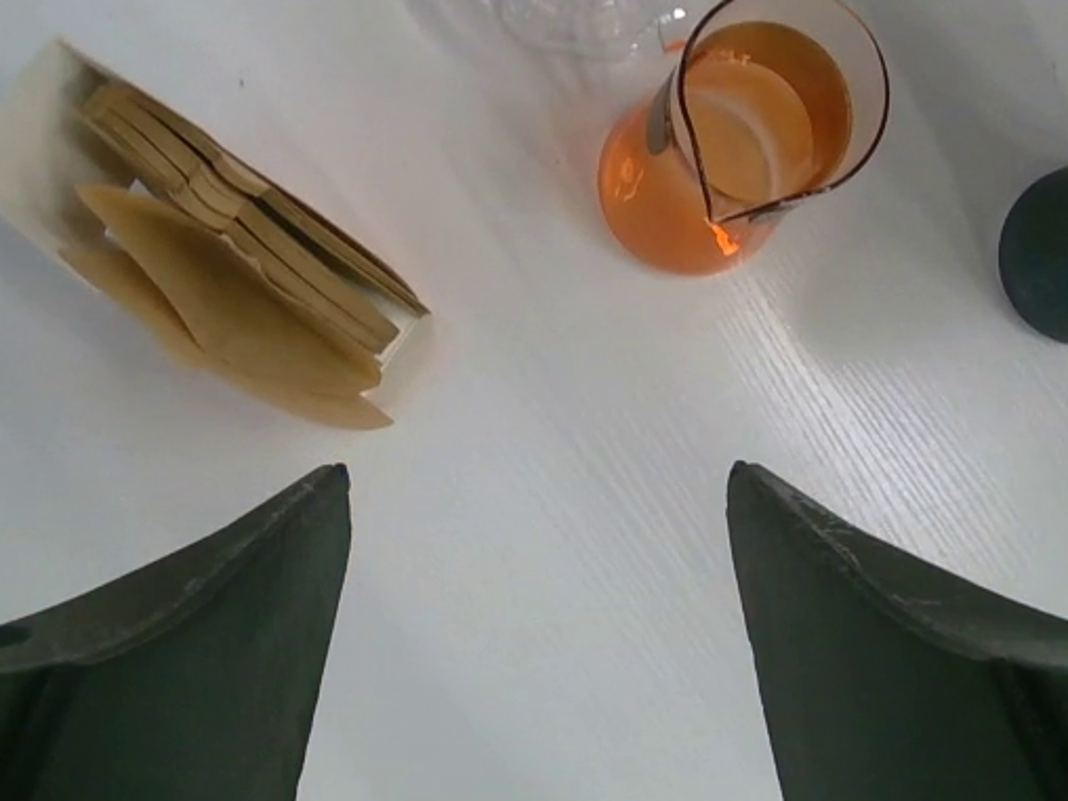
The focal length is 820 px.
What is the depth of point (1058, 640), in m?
0.071
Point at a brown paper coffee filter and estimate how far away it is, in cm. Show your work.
Pixel: (242, 329)
Endpoints: (95, 185), (315, 392)
Apparent size = √((315 - 95)² + (392 - 185)²) = 302 px
Real size ≈ 10.7 cm
Depth = focal length · real size / apparent size = 820 · 10.7 / 302 = 29.1 cm
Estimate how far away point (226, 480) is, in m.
0.377
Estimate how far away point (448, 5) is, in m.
0.387
